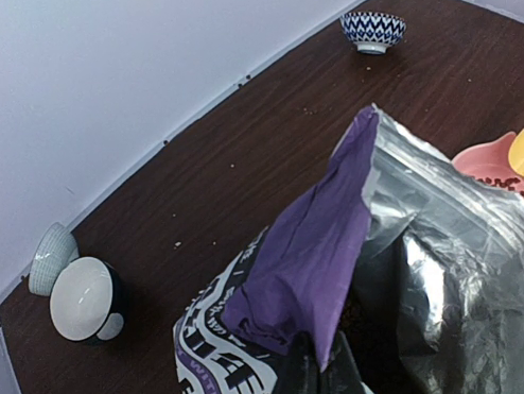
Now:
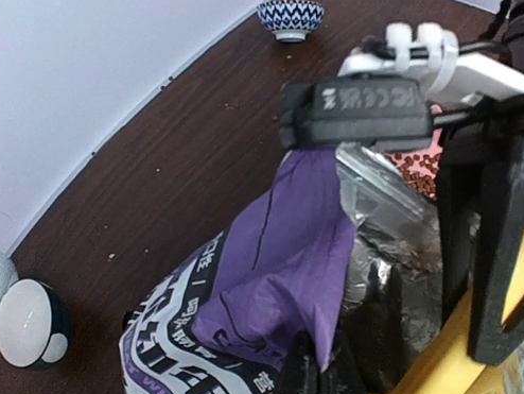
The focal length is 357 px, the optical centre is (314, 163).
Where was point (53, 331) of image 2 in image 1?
[112, 310]
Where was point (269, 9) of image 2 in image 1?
[354, 19]
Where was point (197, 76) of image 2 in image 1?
[276, 78]
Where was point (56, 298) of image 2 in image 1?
[118, 279]
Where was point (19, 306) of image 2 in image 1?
[77, 281]
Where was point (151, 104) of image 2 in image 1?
[228, 100]
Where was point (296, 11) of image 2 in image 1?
[380, 24]
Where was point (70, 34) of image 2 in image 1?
[155, 24]
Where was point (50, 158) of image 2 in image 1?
[122, 142]
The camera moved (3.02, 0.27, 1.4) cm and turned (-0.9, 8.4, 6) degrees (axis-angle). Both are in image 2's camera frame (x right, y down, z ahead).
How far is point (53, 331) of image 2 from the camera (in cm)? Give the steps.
Same point in image 1: (112, 310)
Lens distortion: too large to triangulate
Depth: about 29.1 cm
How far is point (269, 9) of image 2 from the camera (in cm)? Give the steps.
Same point in image 1: (354, 19)
Lens distortion: too large to triangulate
Depth: about 53.3 cm
